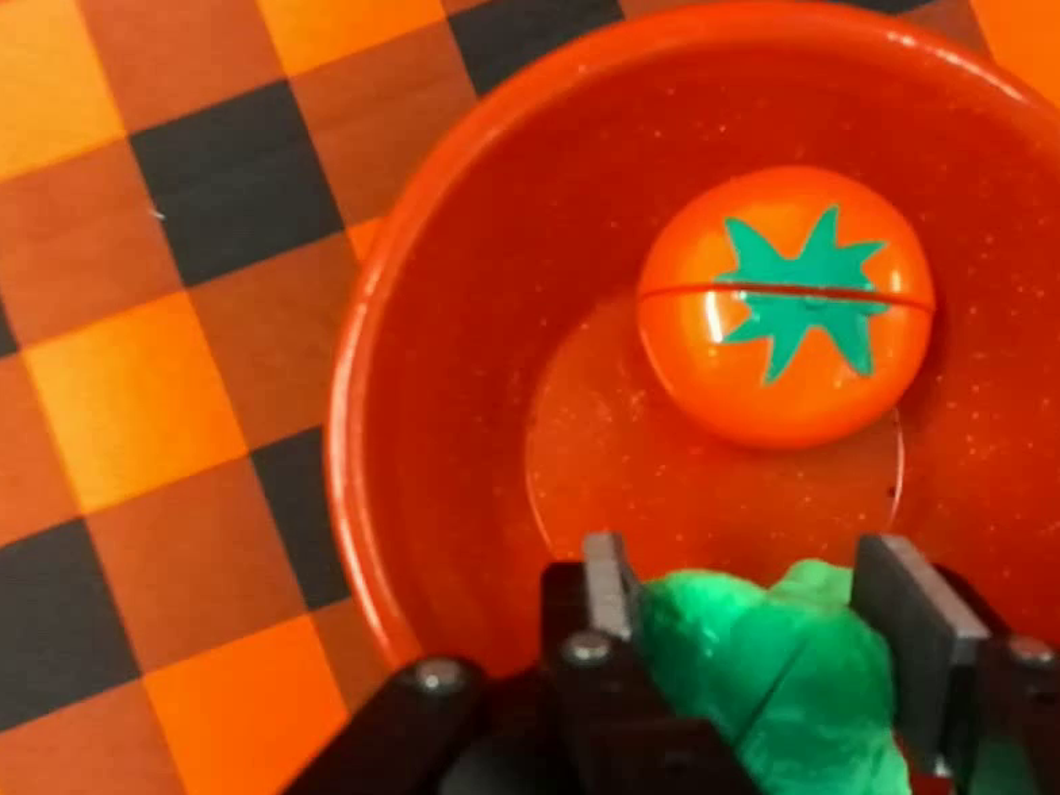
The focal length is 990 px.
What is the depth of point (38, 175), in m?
0.232
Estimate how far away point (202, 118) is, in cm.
23.4
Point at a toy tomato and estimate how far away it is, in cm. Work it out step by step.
Location: (788, 292)
Edge pixels: (650, 359), (922, 257)
Size in pixels = sqrt((922 - 650)^2 + (359 - 257)^2) = 290 px
Physical size ≈ 5.6 cm
Distance = focal length * physical size / size in pixels = 990 * 5.6 / 290 = 19.1 cm
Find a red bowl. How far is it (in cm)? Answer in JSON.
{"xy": [511, 441], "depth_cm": 22.7}
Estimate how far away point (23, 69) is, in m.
0.233
